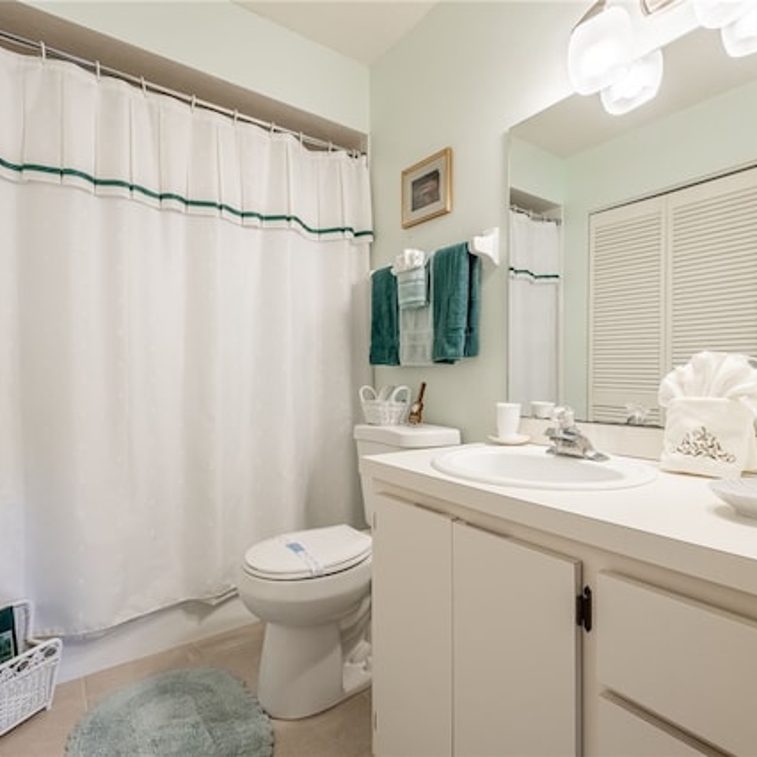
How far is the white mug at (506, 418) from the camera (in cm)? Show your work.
Edge pixels: (508, 401), (508, 439)
True size ≈ 11.9 cm
Size in the image = 439 − 401 = 38 px
Focal length ≈ 440 px
Distance from the camera = focal length × true size ÷ size in the image = 440 × 11.9 ÷ 38 = 137.8 cm
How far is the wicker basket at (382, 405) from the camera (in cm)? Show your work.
Edge pixels: (359, 402), (411, 402)
True size ≈ 21.3 cm
Size in the image = 411 − 359 = 52 px
Distance from the camera = focal length × true size ÷ size in the image = 440 × 21.3 ÷ 52 = 180.2 cm
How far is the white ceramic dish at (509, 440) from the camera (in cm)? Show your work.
Edge pixels: (489, 441), (530, 439)
True size ≈ 13.3 cm
Size in the image = √((530 − 489)² + (441 − 439)²) = 41 px
Distance from the camera = focal length × true size ÷ size in the image = 440 × 13.3 ÷ 41 = 142.7 cm
